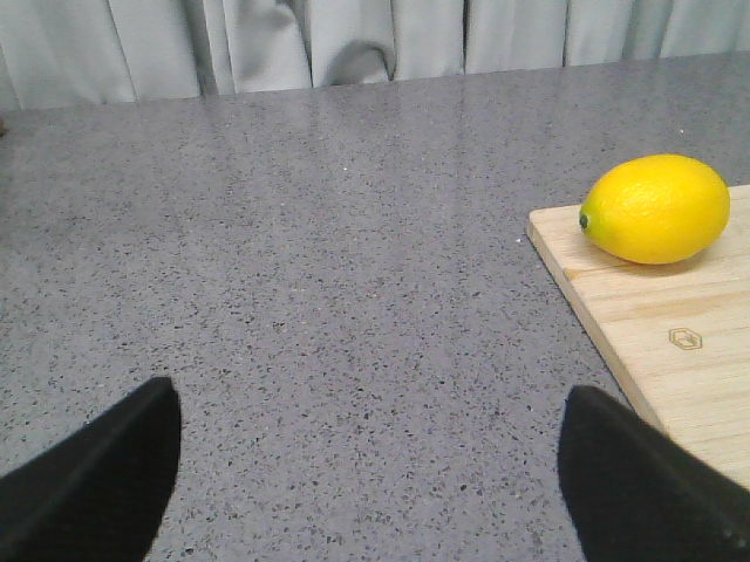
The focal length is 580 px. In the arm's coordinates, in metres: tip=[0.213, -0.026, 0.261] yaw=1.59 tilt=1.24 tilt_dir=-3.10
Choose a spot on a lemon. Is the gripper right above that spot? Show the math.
Lemon: pixel (656, 207)
Spot straight below the gripper: below the picture
Gap right in the picture ≈ 0.154 m
Gap up in the picture ≈ 0.198 m
Picture right, in the arm's axes = (cos(yaw), sin(yaw)) = (cos(1.59), sin(1.59)) = (-0.019, 1.000)
Picture up, in the arm's axes = (-sin(yaw), cos(yaw)) = (-1.000, -0.019)
Move = gap right · picture right + gap up · picture up = 0.154 · (-0.019, 1.000) + 0.198 · (-1.000, -0.019) = (-0.201, 0.150) m
New position = tip + move = (0.213, -0.026) + (-0.201, 0.150) = (0.012, 0.124) m
Distance to move = √((-0.201)² + 0.150²) = 0.251 m
Lined up (within 0.02 m)? 0.251 ≥ 0.02, so no
